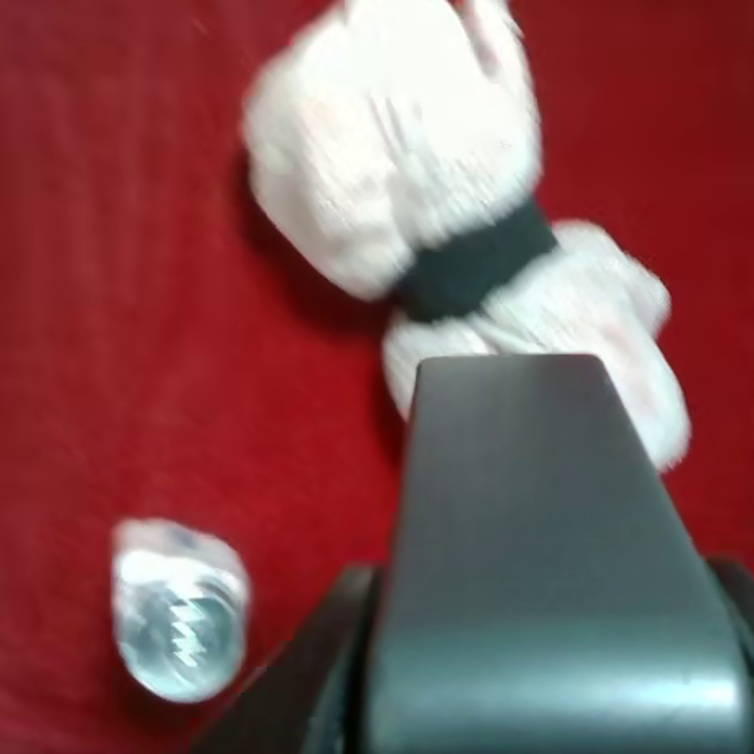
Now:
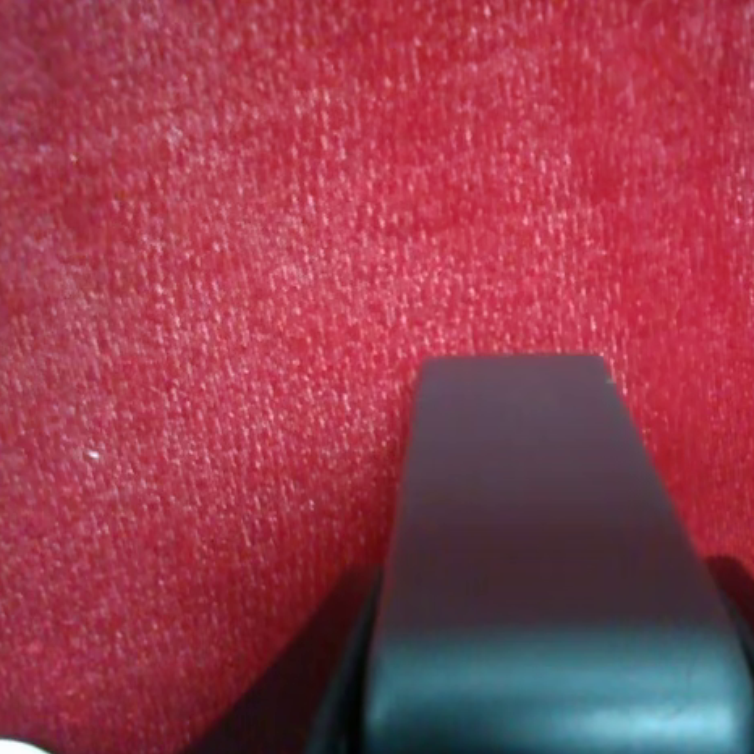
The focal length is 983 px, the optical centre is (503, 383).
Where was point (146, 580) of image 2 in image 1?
out of view
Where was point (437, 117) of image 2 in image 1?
out of view
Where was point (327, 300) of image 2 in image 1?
out of view
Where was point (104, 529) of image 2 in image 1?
out of view
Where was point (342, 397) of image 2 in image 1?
out of view
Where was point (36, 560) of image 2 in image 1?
out of view
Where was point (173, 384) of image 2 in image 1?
out of view
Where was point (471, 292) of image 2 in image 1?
out of view
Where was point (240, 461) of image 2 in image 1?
out of view
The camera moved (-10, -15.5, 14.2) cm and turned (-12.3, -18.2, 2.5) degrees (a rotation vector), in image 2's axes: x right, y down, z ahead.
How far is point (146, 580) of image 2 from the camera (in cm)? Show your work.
Match in image 1: out of view, so can't triangulate
Estimated depth ≈ 19.8 cm
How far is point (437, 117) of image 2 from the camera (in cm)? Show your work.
Match in image 1: out of view, so can't triangulate
Estimated depth ≈ 17.9 cm
